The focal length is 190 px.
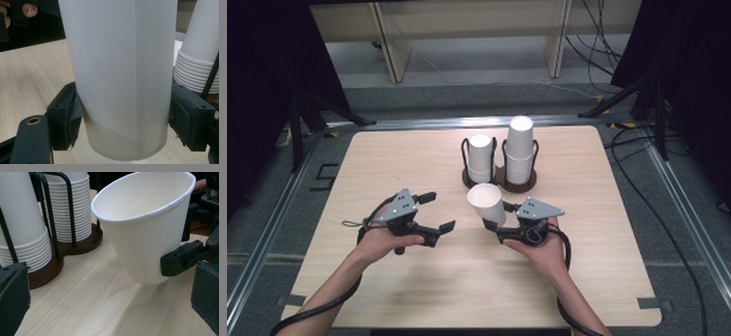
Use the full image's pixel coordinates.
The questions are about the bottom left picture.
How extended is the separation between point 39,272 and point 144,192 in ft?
0.555

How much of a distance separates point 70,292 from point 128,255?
4.37 inches

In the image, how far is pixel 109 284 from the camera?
0.857 feet

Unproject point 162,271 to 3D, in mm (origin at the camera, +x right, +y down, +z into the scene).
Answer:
(48, 16, 180)

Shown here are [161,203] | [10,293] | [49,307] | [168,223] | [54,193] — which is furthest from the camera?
[54,193]

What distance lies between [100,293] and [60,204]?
5.68 inches

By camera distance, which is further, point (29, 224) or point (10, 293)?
point (29, 224)

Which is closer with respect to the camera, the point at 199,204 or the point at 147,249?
the point at 147,249

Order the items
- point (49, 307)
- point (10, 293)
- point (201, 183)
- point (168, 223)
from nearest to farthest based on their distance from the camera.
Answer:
point (10, 293) → point (168, 223) → point (49, 307) → point (201, 183)

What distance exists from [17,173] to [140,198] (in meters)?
0.134

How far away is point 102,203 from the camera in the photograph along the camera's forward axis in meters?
0.172

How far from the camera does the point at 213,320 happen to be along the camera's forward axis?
0.076 metres

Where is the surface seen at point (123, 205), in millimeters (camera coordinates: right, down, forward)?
(13, -47, 188)

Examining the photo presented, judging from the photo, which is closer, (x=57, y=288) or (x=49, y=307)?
(x=49, y=307)

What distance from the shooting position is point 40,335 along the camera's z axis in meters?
0.195

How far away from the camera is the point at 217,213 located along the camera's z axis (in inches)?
8.33

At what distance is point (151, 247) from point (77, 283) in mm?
136

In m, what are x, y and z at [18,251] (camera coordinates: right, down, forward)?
(-0.114, -0.003, 0.233)

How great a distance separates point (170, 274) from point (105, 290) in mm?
99

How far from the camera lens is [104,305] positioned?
0.231 metres

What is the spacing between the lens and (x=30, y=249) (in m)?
0.240

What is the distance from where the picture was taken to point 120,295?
0.245 metres

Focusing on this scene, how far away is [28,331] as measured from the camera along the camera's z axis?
7.79 inches
